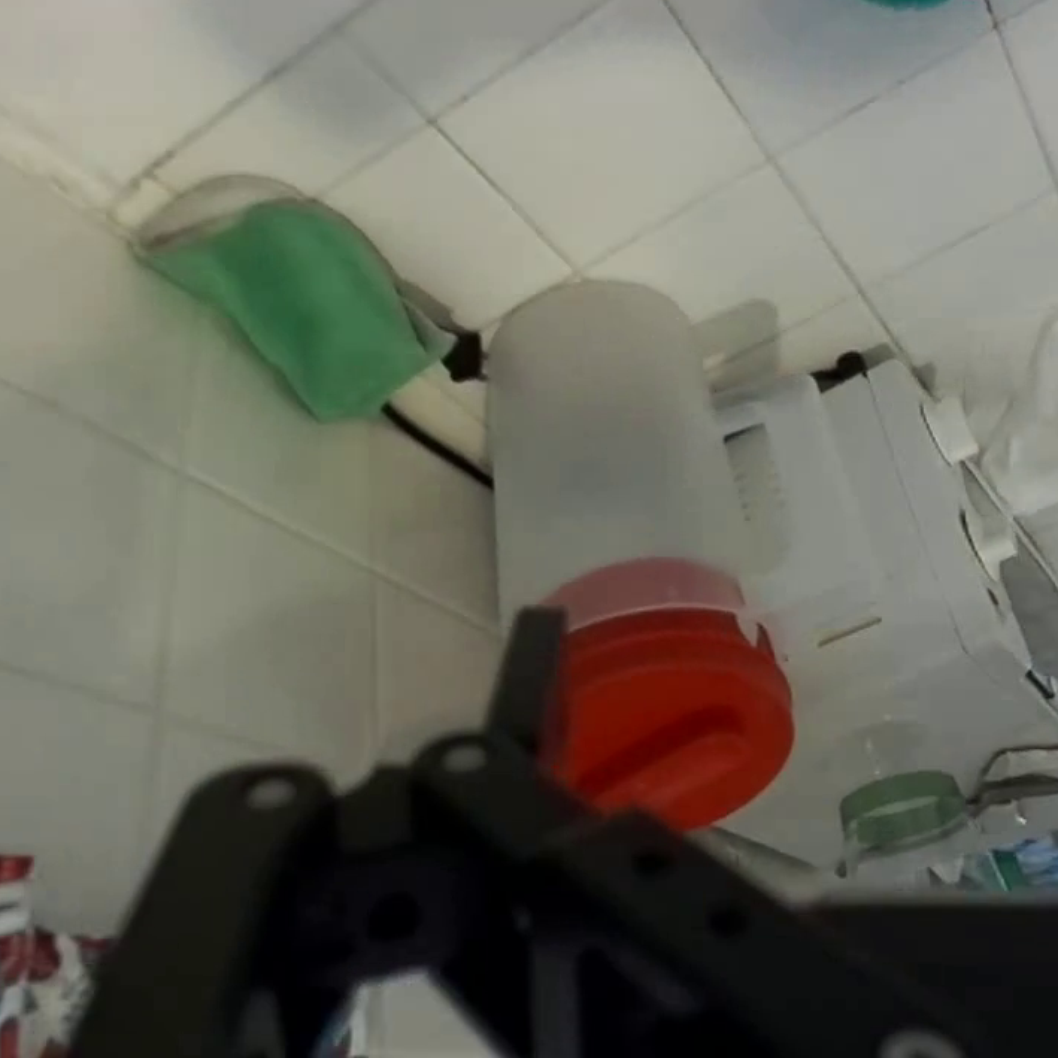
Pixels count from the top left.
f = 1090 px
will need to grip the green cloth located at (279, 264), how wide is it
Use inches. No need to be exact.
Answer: 3 in.
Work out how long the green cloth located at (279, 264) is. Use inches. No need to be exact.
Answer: 4 in.
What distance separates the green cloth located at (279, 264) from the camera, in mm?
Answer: 482 mm.
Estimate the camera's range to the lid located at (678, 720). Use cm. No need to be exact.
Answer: 43 cm.
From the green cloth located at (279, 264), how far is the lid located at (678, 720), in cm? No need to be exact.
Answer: 26 cm.
